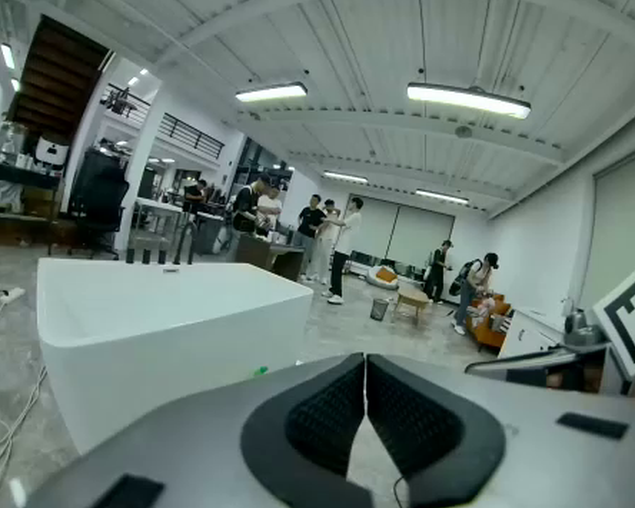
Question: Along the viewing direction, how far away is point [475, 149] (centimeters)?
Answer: ~259.8cm

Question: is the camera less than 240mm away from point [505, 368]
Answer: yes

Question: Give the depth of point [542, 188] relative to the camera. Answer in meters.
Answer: ~2.404m

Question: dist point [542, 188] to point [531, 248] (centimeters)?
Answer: ~113.1cm

